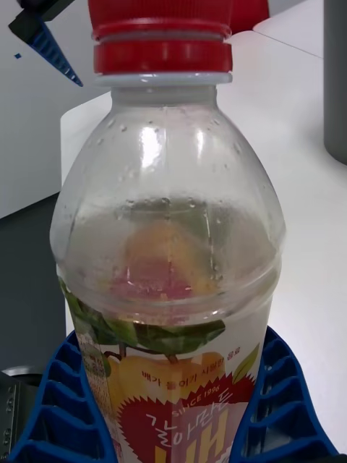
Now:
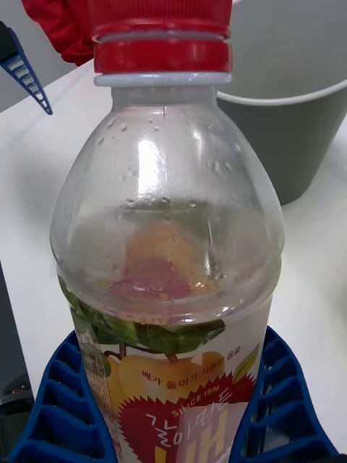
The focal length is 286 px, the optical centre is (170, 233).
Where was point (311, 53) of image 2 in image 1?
out of view
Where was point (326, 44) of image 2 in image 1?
out of view
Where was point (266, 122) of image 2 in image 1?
out of view
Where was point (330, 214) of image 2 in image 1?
out of view
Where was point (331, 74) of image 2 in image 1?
out of view
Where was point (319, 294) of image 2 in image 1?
out of view
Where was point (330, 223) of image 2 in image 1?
out of view
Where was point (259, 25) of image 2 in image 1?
out of view
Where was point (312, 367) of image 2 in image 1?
out of view
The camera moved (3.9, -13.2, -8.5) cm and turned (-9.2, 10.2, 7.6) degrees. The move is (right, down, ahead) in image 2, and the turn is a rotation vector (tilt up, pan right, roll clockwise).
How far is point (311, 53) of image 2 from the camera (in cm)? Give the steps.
Same point in image 1: out of view, so can't triangulate
Depth ≈ 38.2 cm
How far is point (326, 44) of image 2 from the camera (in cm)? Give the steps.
Same point in image 1: out of view, so can't triangulate
Depth ≈ 36.1 cm
